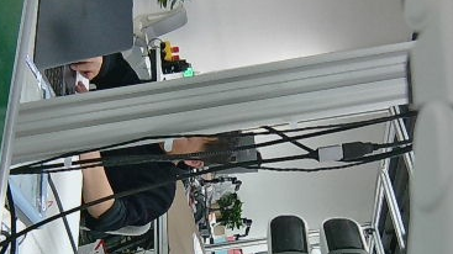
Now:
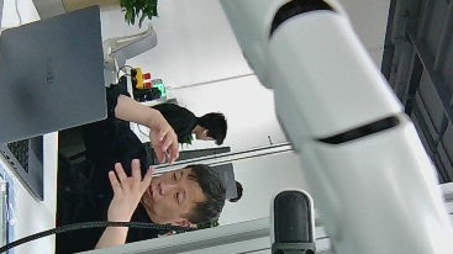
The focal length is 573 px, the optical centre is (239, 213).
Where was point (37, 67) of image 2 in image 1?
[74, 5]
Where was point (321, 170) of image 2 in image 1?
moved
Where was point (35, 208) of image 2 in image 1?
hidden
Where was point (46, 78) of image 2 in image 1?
[81, 14]
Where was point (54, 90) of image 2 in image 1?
[88, 24]
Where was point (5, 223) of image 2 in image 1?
hidden
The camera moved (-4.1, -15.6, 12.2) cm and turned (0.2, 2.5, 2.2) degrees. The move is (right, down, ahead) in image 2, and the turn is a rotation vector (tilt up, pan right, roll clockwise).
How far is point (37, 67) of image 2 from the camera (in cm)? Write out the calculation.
Match in image 1: (74, 5)
Lens distortion: small
Without the rotation = (74, 5) rotated by (-0.2, -2.5, -2.2) degrees = (39, 11)
Parallax in y = 11 - 67 = -56 px
Pixels from centre = 11 - 213 = -202 px
Depth = (focal length * move down - pixels from centre * move ahead) / parallax = (573 * (-15.6) - (-202) * 12.2) / (-56) = (-8938.8 - (-2464.4)) / (-56) = -6474.4 / (-56) = 115.6 cm
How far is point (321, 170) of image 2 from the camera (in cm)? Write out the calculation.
Match in image 1: it moved, so can't triangulate
Estimated depth ~ 10.3 cm
